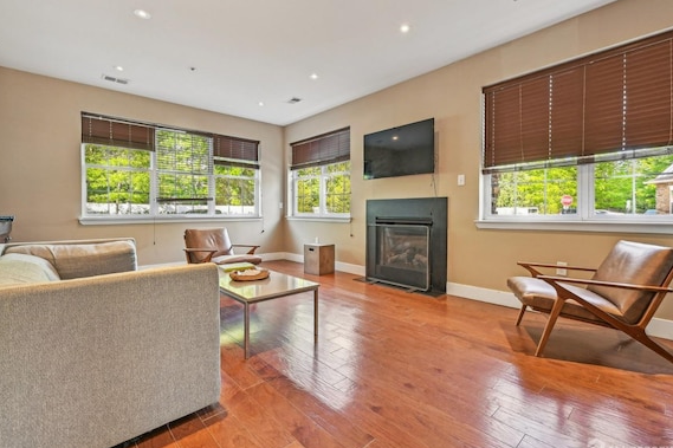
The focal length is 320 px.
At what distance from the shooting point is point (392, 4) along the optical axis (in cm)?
273

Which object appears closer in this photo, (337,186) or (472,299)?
(472,299)

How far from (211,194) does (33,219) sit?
2.35 metres

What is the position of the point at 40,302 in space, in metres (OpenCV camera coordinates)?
(-1.04, 0.27, 1.10)

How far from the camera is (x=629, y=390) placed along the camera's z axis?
1.83 m

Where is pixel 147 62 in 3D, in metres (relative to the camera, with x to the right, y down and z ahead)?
(-2.25, -1.93, 3.75)

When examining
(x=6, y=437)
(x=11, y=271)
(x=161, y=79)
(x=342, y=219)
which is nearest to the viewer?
(x=6, y=437)

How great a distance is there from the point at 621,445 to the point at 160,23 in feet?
14.5

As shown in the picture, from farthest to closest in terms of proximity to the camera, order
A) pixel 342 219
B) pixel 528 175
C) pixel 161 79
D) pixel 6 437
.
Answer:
pixel 342 219 > pixel 161 79 > pixel 528 175 > pixel 6 437

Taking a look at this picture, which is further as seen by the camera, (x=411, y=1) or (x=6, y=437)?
(x=411, y=1)

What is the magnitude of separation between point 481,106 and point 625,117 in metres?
1.27

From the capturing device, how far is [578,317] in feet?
7.22

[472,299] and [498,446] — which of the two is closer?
[498,446]

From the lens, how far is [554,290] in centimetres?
244

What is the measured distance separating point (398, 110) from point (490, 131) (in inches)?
52.9

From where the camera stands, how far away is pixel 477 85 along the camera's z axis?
361 cm

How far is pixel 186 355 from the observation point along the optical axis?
4.80ft

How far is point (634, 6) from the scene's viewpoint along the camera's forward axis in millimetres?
2633

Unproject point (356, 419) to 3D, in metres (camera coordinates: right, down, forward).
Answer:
(0.10, 0.97, 1.57)

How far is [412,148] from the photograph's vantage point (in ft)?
13.6

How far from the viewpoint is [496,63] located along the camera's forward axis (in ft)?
11.3

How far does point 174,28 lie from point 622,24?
4.03 m

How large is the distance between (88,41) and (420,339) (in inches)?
174
